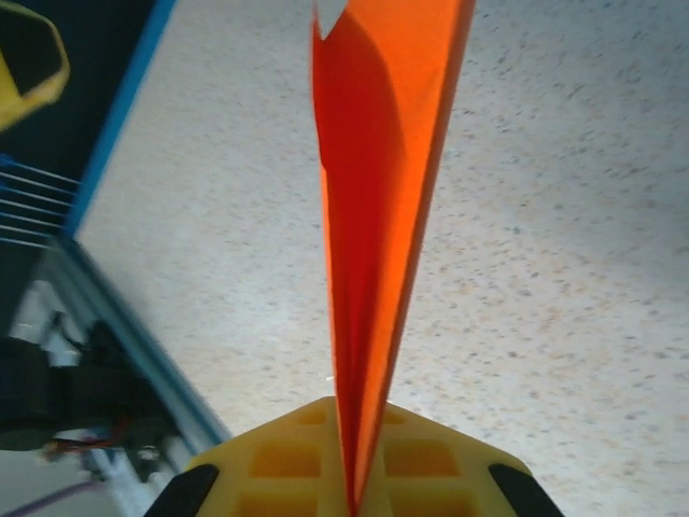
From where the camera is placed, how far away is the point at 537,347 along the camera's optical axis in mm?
240

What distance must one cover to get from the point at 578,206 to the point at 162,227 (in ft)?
1.344

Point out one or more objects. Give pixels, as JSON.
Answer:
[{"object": "paper", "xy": [379, 205]}]

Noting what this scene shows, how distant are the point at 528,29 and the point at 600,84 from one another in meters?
0.064

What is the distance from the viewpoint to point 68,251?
0.591 metres

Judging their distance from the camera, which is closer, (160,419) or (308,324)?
(308,324)

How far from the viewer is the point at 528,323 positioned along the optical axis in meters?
0.245

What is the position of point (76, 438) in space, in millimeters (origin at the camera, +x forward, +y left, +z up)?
(422, 272, -178)

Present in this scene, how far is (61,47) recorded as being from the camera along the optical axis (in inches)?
5.59

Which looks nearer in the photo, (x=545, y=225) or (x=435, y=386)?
(x=545, y=225)

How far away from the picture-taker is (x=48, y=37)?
0.458ft

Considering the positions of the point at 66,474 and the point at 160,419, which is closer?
the point at 160,419

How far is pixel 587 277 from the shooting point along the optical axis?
23.2cm

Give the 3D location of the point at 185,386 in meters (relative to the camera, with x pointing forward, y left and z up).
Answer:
(0.404, 0.155, -0.119)

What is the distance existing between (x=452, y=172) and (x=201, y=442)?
12.44 inches

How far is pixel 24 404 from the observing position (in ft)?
1.111

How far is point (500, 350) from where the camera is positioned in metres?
0.252

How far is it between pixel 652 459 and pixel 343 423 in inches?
8.60
